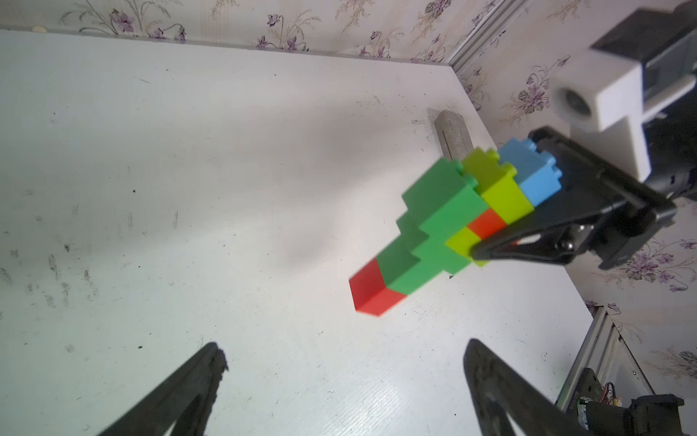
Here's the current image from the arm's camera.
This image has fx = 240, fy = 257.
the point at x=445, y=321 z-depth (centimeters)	38
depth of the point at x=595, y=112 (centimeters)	13
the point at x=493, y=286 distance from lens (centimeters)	46
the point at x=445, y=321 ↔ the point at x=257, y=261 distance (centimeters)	29
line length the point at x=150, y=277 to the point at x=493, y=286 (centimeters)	52
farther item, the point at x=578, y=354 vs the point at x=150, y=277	point at x=578, y=354
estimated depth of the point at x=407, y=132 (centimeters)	50
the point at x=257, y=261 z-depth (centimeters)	28
